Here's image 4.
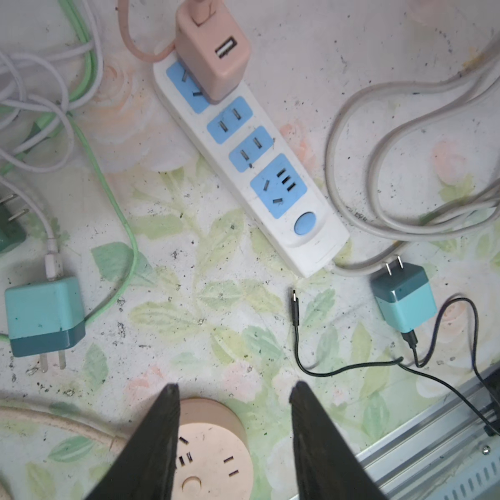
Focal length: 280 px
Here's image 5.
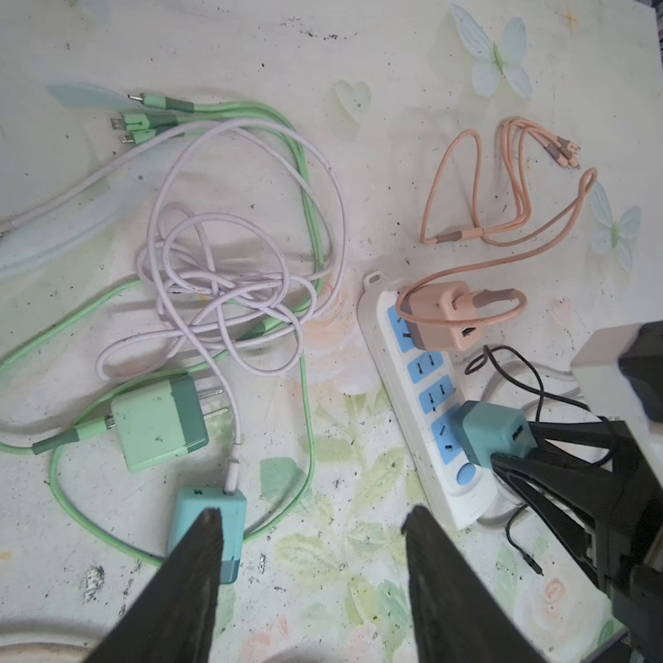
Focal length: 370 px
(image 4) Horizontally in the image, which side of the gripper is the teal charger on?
Right.

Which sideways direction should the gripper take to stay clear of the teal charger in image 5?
Right.

